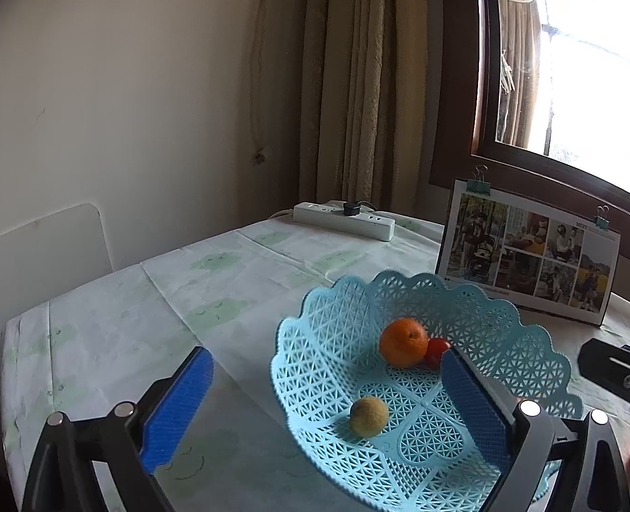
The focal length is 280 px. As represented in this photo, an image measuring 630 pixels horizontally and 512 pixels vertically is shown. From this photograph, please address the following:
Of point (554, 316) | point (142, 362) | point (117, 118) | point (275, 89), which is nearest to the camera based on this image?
point (142, 362)

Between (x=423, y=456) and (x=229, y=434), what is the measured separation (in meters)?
0.128

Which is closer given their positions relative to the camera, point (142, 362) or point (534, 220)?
point (142, 362)

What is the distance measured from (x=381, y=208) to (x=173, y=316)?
67.0 cm

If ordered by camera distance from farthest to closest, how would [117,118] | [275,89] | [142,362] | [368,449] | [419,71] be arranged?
[275,89]
[419,71]
[117,118]
[142,362]
[368,449]

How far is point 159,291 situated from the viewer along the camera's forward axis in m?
0.296

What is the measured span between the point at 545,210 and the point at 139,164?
775mm

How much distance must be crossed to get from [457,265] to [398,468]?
0.265 metres

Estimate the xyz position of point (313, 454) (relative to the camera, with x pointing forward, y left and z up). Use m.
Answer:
(0.103, 0.001, -0.087)

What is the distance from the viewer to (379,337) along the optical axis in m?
0.215

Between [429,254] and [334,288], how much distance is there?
265 millimetres

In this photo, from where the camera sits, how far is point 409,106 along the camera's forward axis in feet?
2.131

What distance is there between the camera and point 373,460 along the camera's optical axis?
0.440 ft

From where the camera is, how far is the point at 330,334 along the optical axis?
0.700 feet

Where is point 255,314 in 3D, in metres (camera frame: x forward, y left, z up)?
(0.275, 0.059, -0.058)

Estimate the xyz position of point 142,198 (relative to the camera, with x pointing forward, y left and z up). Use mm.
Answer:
(581, 415, 141)

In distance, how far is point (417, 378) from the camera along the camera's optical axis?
20.1 cm

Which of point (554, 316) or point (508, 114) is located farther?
point (508, 114)

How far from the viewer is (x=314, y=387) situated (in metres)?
0.174

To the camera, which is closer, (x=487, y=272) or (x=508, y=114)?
(x=487, y=272)

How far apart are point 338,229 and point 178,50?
0.590 metres

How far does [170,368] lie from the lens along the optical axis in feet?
0.650

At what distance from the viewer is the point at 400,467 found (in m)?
0.133
